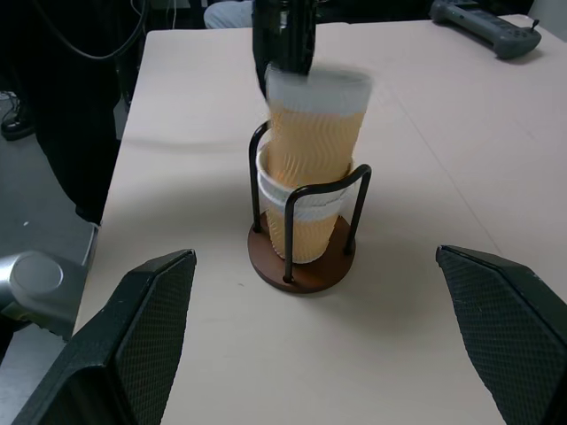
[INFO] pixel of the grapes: Not in this picture
[INFO] extra depth of the dark controller @ 486,27 over the spot at 51,306: 20.9 cm
[INFO] pixel of the tan paper cup: 306,235
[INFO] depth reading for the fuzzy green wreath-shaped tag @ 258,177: Not in view
